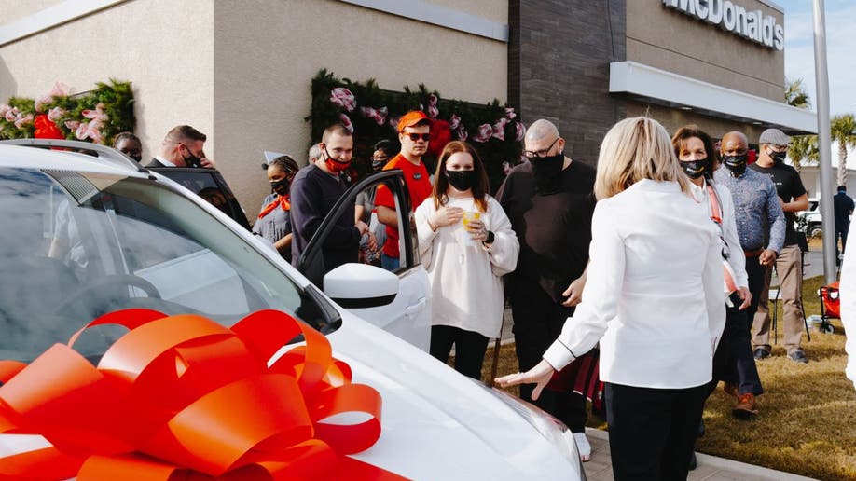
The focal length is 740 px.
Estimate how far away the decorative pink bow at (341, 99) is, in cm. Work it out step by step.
Edges: (331, 90), (356, 107)
Real size ~ 35.0 cm
Size in the image = sqrt((356 - 331)**2 + (107 - 90)**2) = 30 px
Depth = focal length * real size / size in the image = 740 * 35.0 / 30 = 863.3 cm
